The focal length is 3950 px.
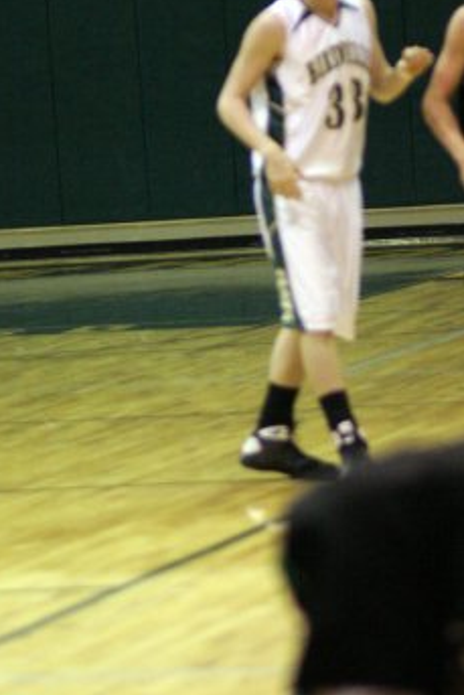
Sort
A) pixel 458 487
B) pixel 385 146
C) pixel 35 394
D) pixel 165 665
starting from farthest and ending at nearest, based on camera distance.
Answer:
pixel 385 146 → pixel 35 394 → pixel 165 665 → pixel 458 487

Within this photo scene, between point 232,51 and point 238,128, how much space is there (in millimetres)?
16961

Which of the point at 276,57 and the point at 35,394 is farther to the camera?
the point at 35,394

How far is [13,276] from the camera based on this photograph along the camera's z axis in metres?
28.7

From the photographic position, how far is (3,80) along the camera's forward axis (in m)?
30.1

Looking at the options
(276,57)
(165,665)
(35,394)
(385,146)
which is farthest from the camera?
(385,146)

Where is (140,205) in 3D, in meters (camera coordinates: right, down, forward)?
(-0.69, -1.07, 29.97)

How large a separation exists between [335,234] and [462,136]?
52 cm

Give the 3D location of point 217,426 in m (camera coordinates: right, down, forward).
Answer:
(-0.06, 0.31, 15.45)

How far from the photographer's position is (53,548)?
38.1 ft

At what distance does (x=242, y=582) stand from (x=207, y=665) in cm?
147

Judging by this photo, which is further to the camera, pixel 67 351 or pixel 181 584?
pixel 67 351

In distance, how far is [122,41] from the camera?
97.8ft

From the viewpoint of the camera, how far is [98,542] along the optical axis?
38.4 ft

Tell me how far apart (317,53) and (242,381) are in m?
5.11

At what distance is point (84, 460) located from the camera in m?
14.4

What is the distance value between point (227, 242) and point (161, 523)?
1791 centimetres

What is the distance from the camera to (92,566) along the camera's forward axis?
11083mm

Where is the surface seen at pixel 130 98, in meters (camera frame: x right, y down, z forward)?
(-0.76, -1.88, 29.90)

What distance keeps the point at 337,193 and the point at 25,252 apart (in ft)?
59.0

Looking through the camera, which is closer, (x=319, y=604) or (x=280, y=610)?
(x=319, y=604)

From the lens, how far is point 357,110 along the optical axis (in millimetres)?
12839

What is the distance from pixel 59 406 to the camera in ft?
56.1
